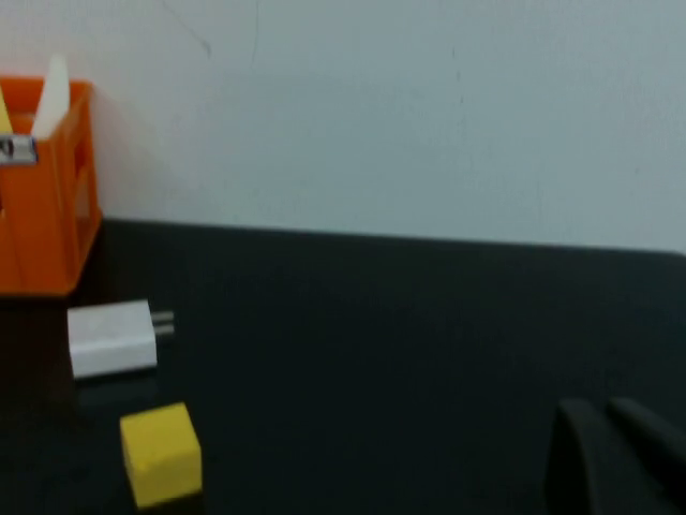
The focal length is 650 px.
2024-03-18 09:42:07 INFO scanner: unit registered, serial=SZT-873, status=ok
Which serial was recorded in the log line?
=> SZT-873
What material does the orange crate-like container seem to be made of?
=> Plastic, by the look of it
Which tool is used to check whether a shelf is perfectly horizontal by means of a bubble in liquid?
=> A spirit level
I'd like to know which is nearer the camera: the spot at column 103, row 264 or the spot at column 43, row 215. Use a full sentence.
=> Depth-wise, of the spot at column 103, row 264 and the spot at column 43, row 215, the nearer is the spot at column 43, row 215.
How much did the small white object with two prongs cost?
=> Can't tell from the photo
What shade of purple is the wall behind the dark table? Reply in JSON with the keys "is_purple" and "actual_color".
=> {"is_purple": false, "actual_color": "pale bluish white"}
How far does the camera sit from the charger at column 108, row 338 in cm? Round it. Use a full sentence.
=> Looking through the camera, the charger at column 108, row 338 is about 43 centimeters away.
